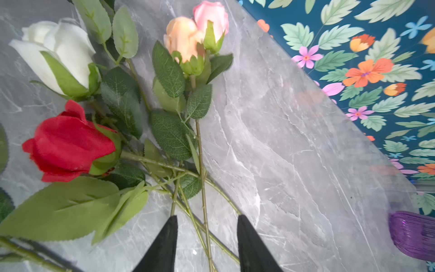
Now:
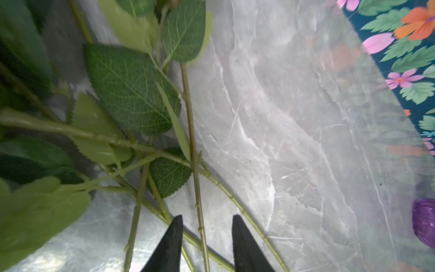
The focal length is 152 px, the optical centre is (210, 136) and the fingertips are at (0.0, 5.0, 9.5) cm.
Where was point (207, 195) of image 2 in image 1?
[212, 200]
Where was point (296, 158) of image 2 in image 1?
[275, 175]
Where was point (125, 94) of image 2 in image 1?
[169, 137]
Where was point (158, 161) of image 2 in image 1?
[185, 176]
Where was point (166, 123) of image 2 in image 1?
[190, 153]
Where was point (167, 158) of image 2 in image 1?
[190, 174]
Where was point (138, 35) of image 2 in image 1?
[174, 105]
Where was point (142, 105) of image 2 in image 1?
[178, 143]
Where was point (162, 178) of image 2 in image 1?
[186, 187]
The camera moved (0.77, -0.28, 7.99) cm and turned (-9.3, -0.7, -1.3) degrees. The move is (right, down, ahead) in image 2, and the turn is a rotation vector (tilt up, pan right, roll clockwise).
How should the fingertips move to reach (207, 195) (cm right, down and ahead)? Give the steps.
Match in image 1: (212, 200)
Lens distortion: small, but non-square pixels can throw off triangulation
Estimated depth ≈ 13.4 cm
Right of the camera ≈ -0.3 cm
Down from the camera ≈ 4.9 cm
From the fingertips = (right, down, depth) - fingertips = (-0.3, 4.9, 13.4) - (0.0, 5.0, 9.5) = (-0.3, -0.1, 3.9) cm
Between the fingers? no
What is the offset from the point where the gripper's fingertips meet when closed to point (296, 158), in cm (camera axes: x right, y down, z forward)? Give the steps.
Match in image 1: (275, 175)
Lens distortion: small
With the camera's turn undone = (275, 175) rotated by (9.3, 0.7, 1.3) degrees = (275, 151)
Parallax in x = 275 - 296 = -21 px
Pixels from centre = 275 - 210 = 65 px
Depth = (focal length · move right - pixels from centre · move ahead) / parallax = (152 · 0.77 - 65 · 7.99) / (-21) = (117.04 - 519.35) / (-21) = -402.31 / (-21) = 19.2 cm
Right of the camera ≈ 11.1 cm
Down from the camera ≈ 2.5 cm
From the fingertips = (right, down, depth) - fingertips = (11.1, 2.5, 19.2) - (0.0, 5.0, 9.5) = (11.1, -2.5, 9.7) cm
Between the fingers? no
